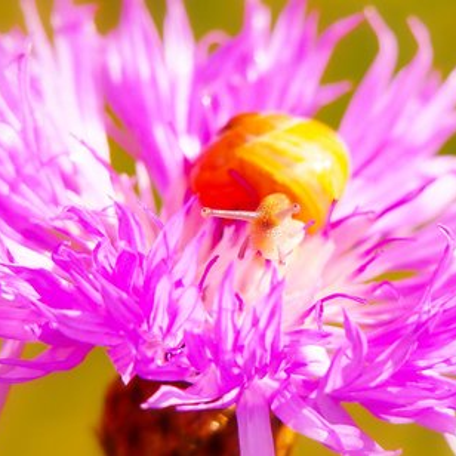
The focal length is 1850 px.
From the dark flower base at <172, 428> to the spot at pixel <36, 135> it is 26 millimetres.
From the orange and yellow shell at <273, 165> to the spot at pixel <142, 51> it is 31 millimetres.
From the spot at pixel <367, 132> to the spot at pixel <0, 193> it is 42 millimetres.
